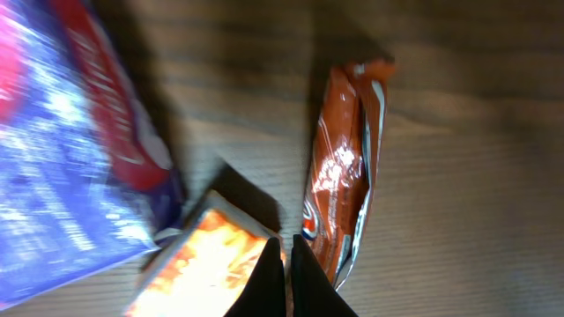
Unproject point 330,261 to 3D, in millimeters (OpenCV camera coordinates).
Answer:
(27, 56, 155)

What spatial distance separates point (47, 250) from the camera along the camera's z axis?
102 millimetres

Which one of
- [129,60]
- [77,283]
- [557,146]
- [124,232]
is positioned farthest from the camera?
[557,146]

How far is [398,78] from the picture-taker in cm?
16.3

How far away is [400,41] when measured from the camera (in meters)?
0.16

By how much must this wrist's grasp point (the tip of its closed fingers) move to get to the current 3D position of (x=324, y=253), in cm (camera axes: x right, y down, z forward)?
(2.5, 1.8, 6.2)

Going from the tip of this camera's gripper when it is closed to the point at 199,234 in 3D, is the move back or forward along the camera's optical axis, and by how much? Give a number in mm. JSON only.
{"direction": "forward", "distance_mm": 39}

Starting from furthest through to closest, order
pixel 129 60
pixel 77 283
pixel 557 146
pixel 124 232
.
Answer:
pixel 557 146, pixel 77 283, pixel 129 60, pixel 124 232

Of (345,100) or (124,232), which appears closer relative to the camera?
(124,232)

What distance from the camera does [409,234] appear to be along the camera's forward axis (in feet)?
0.61

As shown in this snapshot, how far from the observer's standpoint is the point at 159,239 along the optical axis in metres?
0.12

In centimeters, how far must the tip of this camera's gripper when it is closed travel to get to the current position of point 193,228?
5.8

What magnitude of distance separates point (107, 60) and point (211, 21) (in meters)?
0.05

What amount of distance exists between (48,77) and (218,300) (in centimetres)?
11.8

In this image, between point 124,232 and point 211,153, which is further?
point 211,153

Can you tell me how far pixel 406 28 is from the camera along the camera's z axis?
0.16 metres

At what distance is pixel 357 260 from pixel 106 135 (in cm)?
15.9

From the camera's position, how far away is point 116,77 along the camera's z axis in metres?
0.12

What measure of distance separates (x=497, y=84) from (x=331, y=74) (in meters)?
0.11

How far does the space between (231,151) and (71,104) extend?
0.257 ft

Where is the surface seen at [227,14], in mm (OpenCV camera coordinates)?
(-26, -72, 144)

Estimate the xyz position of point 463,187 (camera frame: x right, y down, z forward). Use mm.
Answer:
(120, 19, 184)

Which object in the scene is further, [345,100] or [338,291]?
[338,291]

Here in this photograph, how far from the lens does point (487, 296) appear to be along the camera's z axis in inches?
8.19

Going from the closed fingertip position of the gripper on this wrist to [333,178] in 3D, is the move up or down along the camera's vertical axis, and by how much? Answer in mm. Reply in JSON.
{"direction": "up", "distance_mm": 24}

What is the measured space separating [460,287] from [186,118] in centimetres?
21.8

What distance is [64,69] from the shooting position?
94 millimetres
